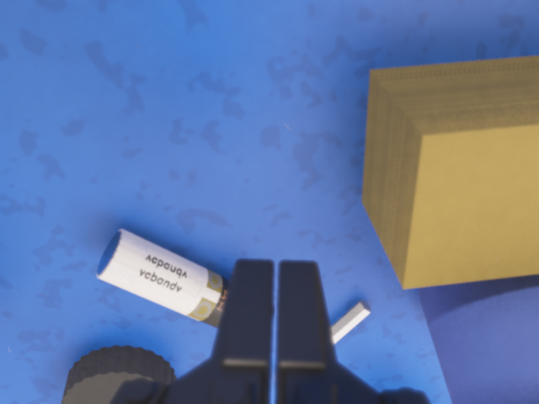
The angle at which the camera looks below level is 56 deg.
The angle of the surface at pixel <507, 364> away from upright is 7 deg.
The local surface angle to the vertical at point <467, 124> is 0 deg.
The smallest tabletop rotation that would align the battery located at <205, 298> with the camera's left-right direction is 37 deg.
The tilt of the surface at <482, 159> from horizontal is 0 deg.
